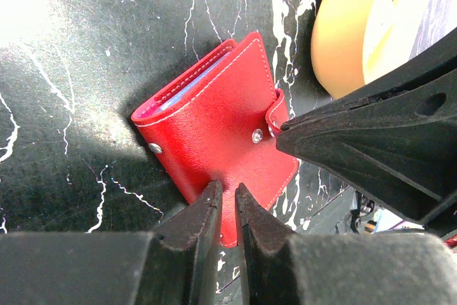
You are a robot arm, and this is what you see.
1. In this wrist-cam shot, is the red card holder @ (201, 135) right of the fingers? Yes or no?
No.
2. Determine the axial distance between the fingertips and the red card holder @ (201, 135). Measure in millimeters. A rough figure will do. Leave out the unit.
7
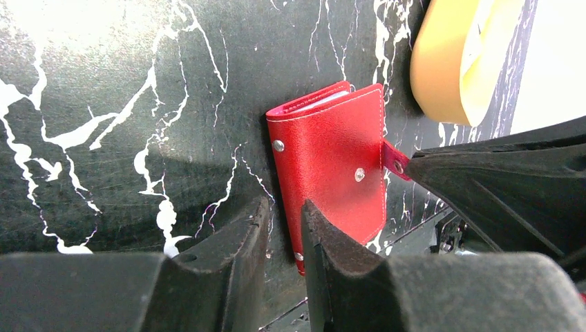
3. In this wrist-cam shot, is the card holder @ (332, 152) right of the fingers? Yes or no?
Yes.
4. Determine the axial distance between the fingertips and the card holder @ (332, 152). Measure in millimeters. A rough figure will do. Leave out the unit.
29
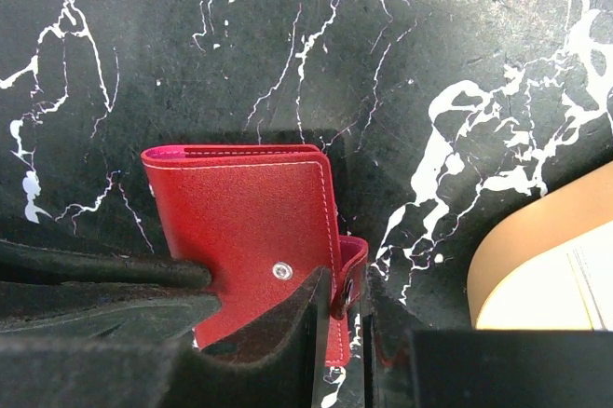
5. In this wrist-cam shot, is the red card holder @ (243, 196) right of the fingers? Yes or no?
No.
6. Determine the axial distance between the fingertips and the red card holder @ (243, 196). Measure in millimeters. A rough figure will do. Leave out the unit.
28
